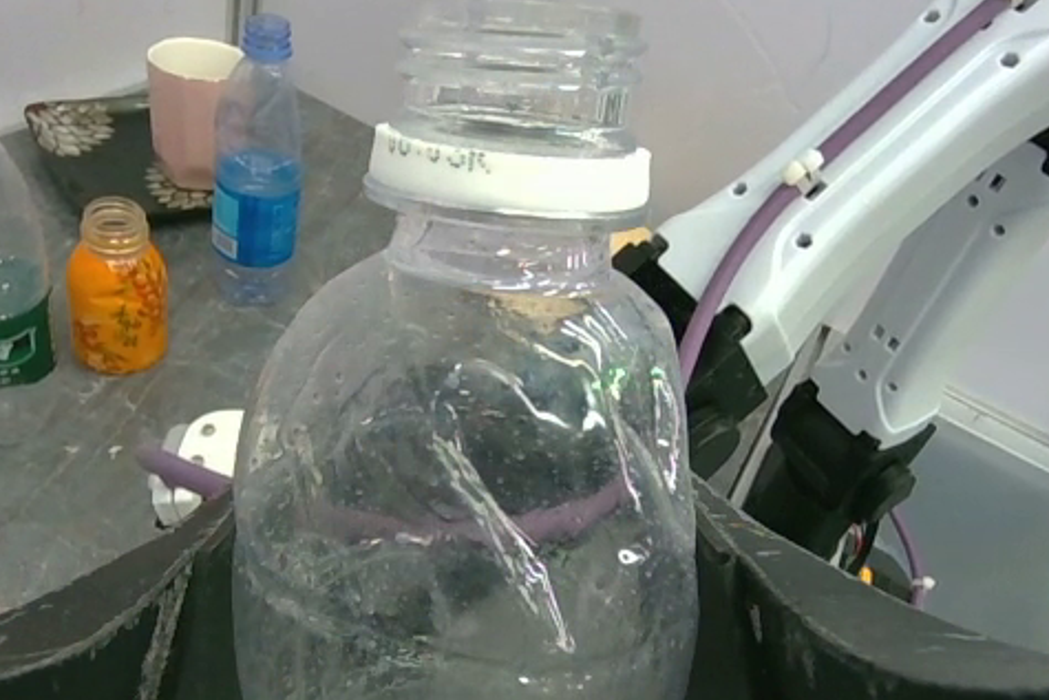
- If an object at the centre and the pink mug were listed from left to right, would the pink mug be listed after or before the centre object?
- Before.
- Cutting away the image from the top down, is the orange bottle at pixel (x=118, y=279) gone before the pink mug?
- No.
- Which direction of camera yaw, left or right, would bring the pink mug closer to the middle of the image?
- Left.
